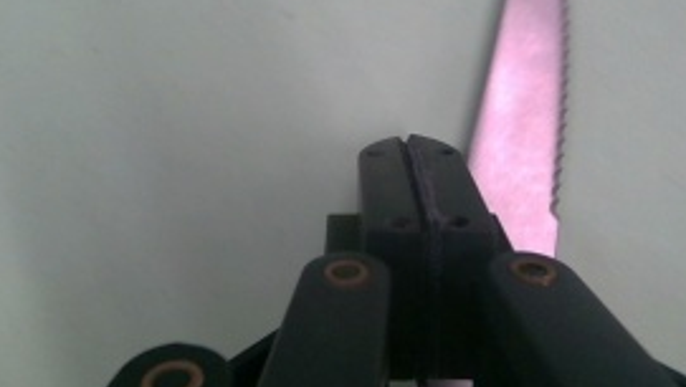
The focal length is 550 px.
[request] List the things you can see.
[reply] Black gripper, serrated blade, pale surface
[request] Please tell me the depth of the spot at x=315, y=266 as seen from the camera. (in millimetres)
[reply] about 73 millimeters
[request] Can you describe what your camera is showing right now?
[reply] My dark gripper fingers are closed together in the lower middle of the view. Behind them, a pinkish blade with a serrated right edge lies on a plain, pale grey surface. The blade is partly hidden by my gripper and runs out of the top of the view.
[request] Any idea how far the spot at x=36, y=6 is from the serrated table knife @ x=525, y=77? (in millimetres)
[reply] about 110 millimeters
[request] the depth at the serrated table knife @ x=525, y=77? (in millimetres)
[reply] about 111 millimeters
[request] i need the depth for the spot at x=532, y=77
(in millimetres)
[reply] about 111 millimeters
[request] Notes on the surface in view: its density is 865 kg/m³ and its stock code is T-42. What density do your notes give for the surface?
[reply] 865 kg/m³
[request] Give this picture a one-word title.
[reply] Blade
